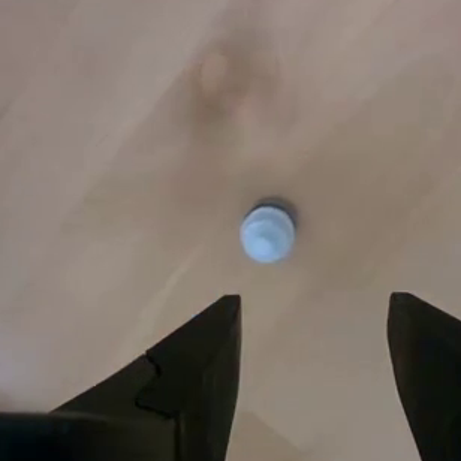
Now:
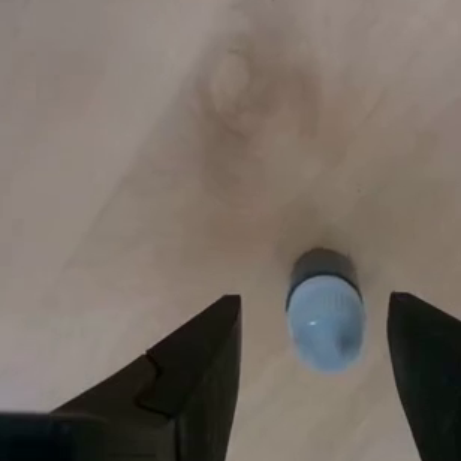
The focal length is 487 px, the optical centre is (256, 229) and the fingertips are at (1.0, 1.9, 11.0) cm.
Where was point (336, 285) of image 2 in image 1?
[278, 216]
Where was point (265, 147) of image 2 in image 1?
[237, 121]
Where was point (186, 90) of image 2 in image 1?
[182, 77]
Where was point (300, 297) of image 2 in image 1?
[252, 224]
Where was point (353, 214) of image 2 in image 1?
[298, 172]
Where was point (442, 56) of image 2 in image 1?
[364, 62]
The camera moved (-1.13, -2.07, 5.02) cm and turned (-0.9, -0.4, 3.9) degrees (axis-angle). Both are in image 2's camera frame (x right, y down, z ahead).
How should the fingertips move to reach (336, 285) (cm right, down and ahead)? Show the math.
Match in image 1: (278, 216)
Lens distortion: small
Without the rotation = (278, 216) rotated by (0.9, 0.4, -3.9) degrees = (280, 207)
Parallax in y = 207 - 285 = -78 px
Pixels from centre = 207 - 229 = -22 px
Depth = (focal length * move down - pixels from centre * move ahead) / parallax = (487 * (-2.07) - (-22) * 5.02) / (-78) = (-1008.09 - (-110.44)) / (-78) = -897.65 / (-78) = 11.5 cm
Right of the camera = (x - centre x) * depth / focal length = (336 - 256) * 11.5 / 487 = 1.9 cm
Down from the camera = (y - centre y) * depth / focal length = (285 - 229) * 11.5 / 487 = 1.3 cm
From the fingertips = (right, down, depth) - fingertips = (1.9, 1.3, 11.5) - (1.0, 1.9, 11.0) = (0.9, -0.6, 0.5) cm
If I closed now, would that point be between the fingertips? maybe
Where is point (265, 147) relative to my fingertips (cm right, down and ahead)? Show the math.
Match in image 1: (237, 121)
Lens distortion: small
Without the rotation = (237, 121) rotated by (0.9, 0.4, -3.9) degrees = (233, 114)
Parallax in y = 114 - 147 = -33 px
Pixels from centre = 114 - 229 = -115 px
Depth = (focal length * move down - pixels from centre * move ahead) / parallax = (487 * (-2.07) - (-115) * 5.02) / (-33) = (-1008.09 - (-577.3)) / (-33) = -430.79 / (-33) = 13.1 cm
Right of the camera = (x - centre x) * depth / focal length = (265 - 256) * 13.1 / 487 = 0.2 cm
Down from the camera = (y - centre y) * depth / focal length = (147 - 229) * 13.1 / 487 = -2.2 cm
From the fingertips = (right, down, depth) - fingertips = (0.2, -2.2, 13.1) - (1.0, 1.9, 11.0) = (-0.8, -4.1, 2.1) cm
If I closed now, would that point be between the fingertips? no
